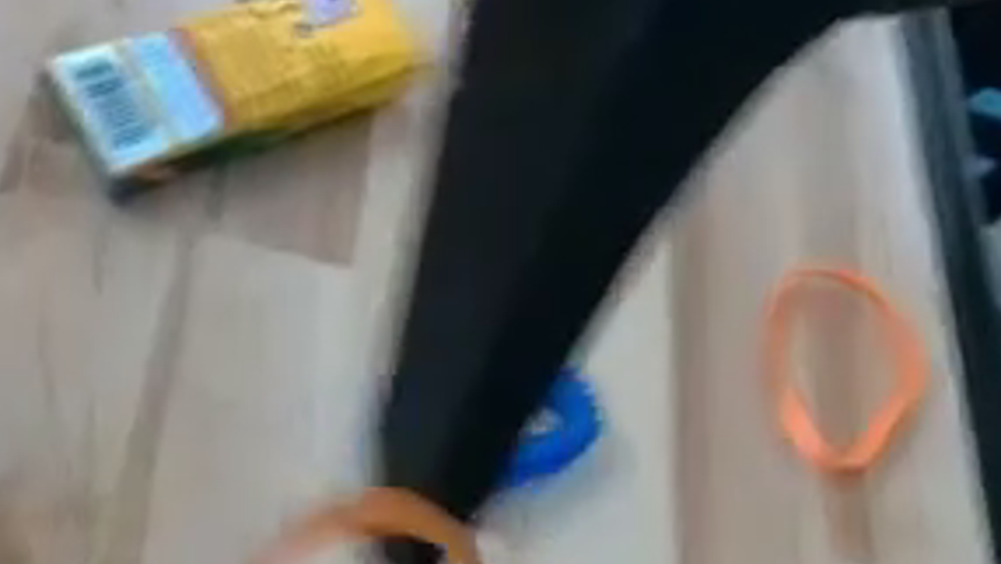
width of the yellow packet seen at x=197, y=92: 3.7 cm
